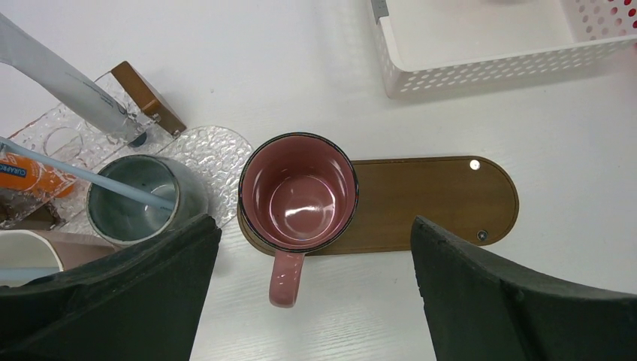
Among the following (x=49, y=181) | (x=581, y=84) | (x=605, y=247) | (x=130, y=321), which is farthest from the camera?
(x=581, y=84)

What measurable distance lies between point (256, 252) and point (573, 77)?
0.459m

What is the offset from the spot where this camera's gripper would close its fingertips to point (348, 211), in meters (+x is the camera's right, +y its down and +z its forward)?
(0.023, 0.003, 0.086)

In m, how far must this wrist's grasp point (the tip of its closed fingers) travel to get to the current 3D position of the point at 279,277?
0.101

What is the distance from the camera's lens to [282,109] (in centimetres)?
39.7

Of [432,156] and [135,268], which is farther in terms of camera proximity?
[432,156]

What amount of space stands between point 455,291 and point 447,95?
362 millimetres

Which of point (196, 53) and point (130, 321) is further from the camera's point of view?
point (196, 53)

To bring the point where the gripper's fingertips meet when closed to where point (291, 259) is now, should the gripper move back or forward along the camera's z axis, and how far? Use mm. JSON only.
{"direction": "forward", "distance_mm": 85}

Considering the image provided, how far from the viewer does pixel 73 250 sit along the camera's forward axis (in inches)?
10.50

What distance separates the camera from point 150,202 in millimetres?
312

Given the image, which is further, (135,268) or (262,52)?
(262,52)

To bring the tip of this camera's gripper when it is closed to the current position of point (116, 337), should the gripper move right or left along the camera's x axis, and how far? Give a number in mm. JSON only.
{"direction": "left", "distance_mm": 46}

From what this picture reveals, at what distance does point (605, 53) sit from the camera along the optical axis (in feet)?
1.235

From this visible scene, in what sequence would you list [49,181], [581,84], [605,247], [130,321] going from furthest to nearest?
[581,84]
[605,247]
[49,181]
[130,321]

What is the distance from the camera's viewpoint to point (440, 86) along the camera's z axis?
1.287 feet

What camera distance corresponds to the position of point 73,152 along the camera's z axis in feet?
1.019

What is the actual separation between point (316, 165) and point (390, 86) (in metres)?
0.148

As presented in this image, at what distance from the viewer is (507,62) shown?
349mm

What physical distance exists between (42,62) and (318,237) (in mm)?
262

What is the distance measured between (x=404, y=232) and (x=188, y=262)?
27.0 centimetres

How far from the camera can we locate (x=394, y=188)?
358 millimetres

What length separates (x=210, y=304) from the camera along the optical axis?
353 millimetres

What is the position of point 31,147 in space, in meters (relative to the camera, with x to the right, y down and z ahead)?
(-0.279, -0.035, 0.308)

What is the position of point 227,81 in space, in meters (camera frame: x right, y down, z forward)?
(-0.117, -0.127, 0.401)

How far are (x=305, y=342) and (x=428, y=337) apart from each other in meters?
0.135

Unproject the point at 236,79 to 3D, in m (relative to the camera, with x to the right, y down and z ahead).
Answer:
(-0.106, -0.130, 0.402)
